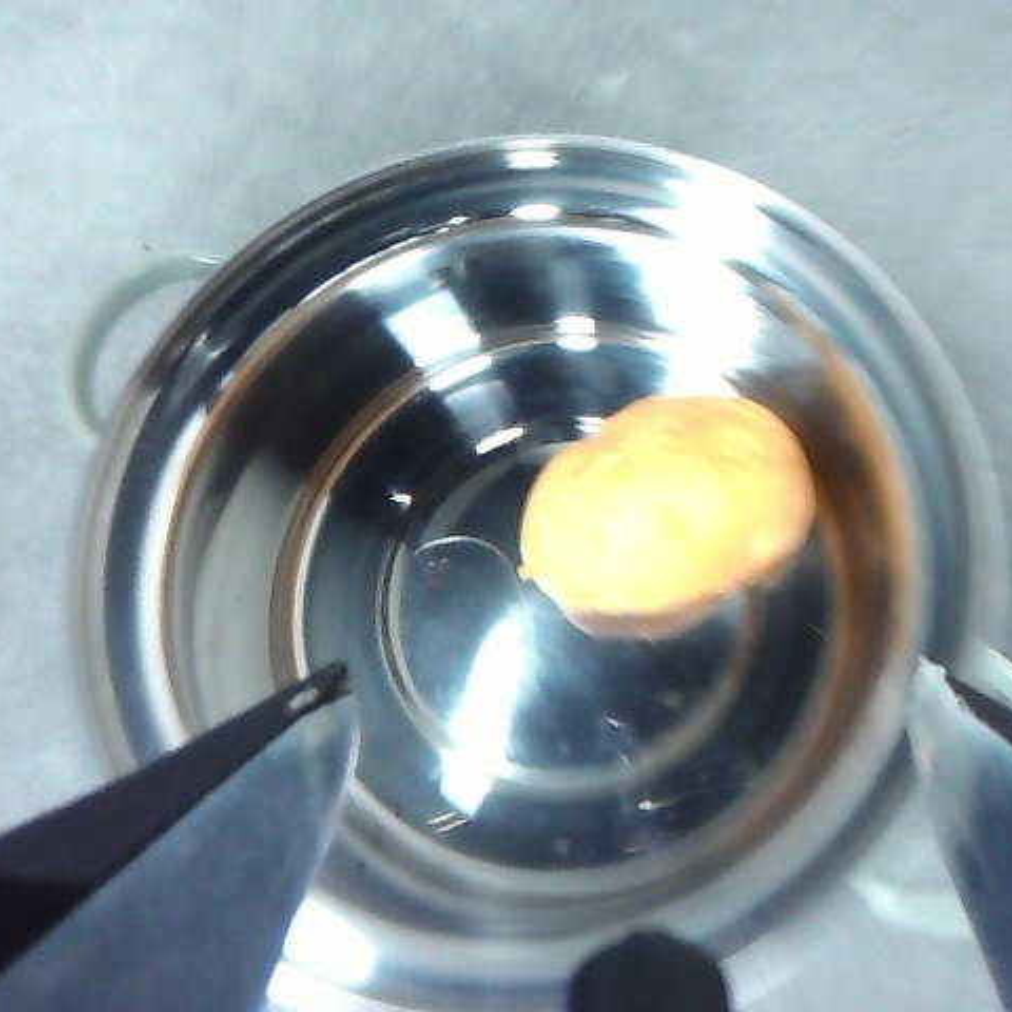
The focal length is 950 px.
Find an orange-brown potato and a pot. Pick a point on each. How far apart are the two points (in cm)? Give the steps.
Orange-brown potato: at (665, 513), depth ~ 26.8 cm
Pot: at (146, 530), depth ~ 25.6 cm
Gap in the image plane ~ 13.9 cm
Depth gap = 26.8 - 25.6 = 1.2 cm
Distance = sqrt(gap in the image plane**2 + depth gap**2) = sqrt(13.9**2 + 1.2**2) = 14.0 cm
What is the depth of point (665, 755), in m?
0.326
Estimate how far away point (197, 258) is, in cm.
41.7
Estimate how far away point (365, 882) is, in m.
0.261
